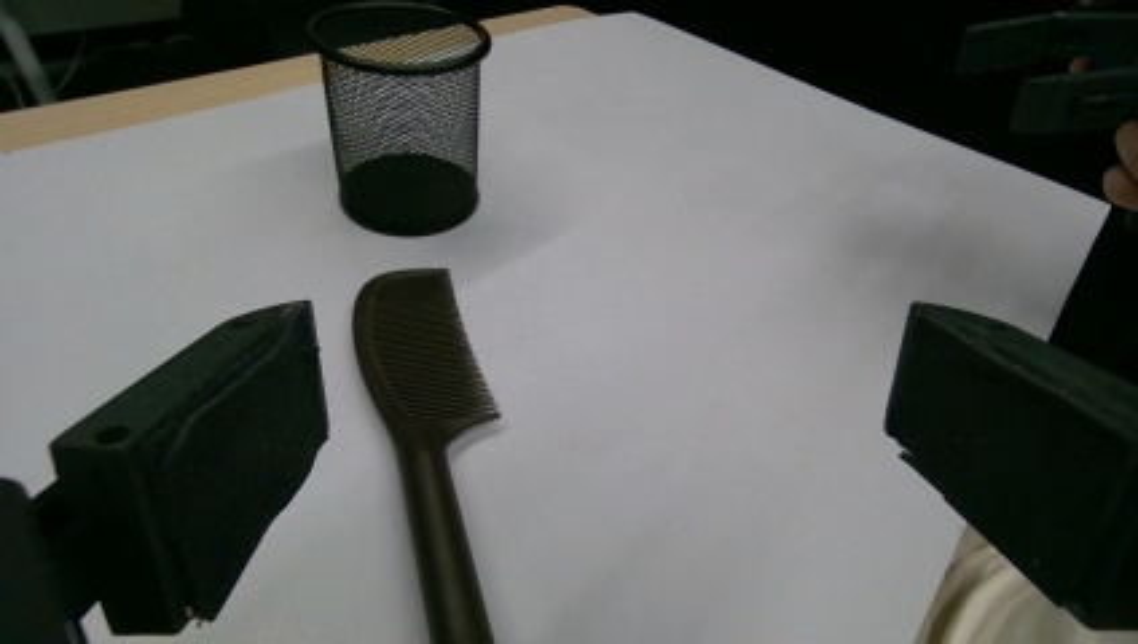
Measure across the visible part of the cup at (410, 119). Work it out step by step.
Real span ≈ 7.3 cm
Edge pixels: (331, 119), (476, 119)
Span in the image = 476 − 331 = 145 px
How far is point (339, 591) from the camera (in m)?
0.20
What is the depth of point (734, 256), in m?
0.36
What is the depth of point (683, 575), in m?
0.21
